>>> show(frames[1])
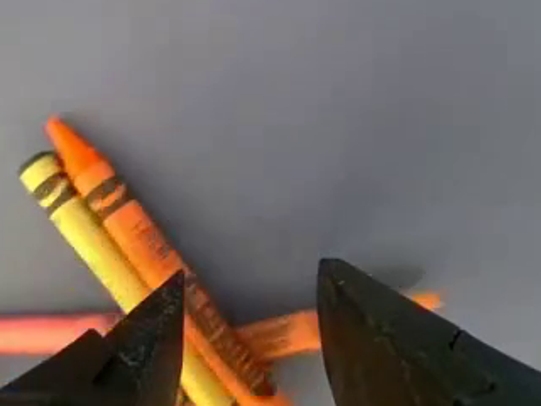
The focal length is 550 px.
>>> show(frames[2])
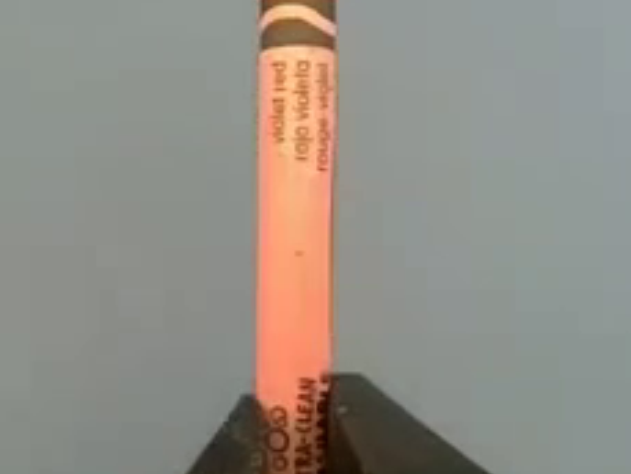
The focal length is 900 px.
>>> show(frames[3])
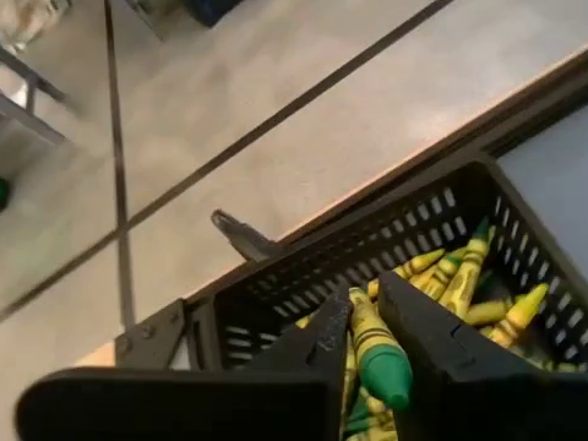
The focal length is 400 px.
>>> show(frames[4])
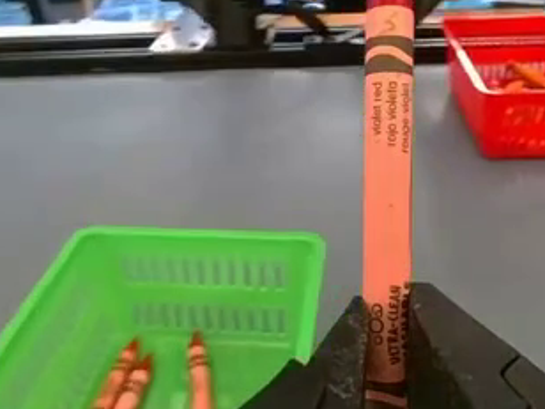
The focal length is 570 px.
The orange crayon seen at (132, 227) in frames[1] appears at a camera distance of 0.110 m.
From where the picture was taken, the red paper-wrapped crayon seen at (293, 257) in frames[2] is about 0.097 m away.
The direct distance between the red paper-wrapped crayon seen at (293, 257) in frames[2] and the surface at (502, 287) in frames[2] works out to 0.069 m.
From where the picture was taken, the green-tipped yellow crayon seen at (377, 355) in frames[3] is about 0.071 m away.
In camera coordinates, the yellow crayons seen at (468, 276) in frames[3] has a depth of 0.178 m.
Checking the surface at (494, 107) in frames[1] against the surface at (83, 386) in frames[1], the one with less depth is the surface at (83, 386) in frames[1].
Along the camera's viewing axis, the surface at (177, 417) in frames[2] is 0.140 m out.
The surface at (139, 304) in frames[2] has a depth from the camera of 0.142 m.
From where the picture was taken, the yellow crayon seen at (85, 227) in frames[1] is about 0.110 m away.
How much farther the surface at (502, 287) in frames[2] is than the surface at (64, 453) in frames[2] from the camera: 0.022 m.
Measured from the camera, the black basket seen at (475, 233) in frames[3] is 0.187 m away.
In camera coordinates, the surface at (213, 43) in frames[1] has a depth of 0.099 m.
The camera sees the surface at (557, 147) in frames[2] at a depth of 0.164 m.
